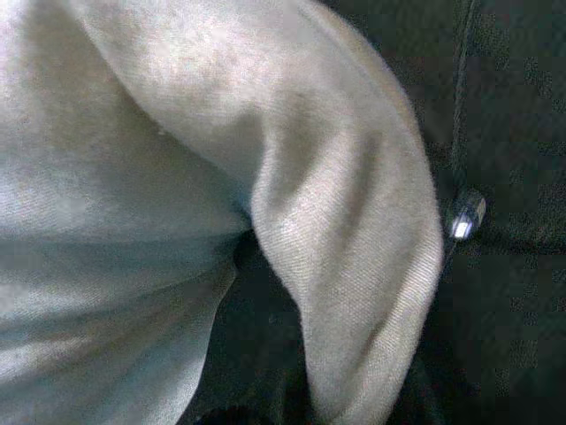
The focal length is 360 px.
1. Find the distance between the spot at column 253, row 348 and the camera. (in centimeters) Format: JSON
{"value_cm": 6.5}
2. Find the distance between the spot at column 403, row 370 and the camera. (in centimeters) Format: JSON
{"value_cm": 6.0}
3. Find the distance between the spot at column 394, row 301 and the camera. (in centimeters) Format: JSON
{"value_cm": 6.1}
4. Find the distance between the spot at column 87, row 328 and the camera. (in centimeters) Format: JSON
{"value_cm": 8.0}
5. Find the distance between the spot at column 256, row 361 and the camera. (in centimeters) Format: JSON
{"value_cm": 6.3}
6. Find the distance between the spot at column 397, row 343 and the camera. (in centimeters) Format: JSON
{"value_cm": 6.1}
